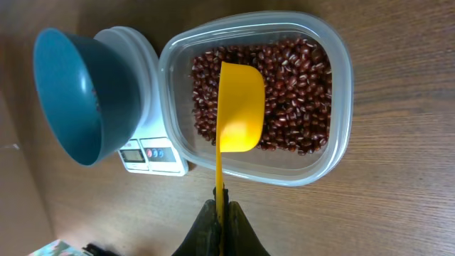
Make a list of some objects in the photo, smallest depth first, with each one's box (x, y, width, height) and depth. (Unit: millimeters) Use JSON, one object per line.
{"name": "clear plastic container", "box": [159, 11, 194, 175], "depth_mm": 186}
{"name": "white kitchen scale", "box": [95, 26, 93, 150], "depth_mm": 348}
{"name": "teal bowl", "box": [33, 28, 108, 138], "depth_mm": 362}

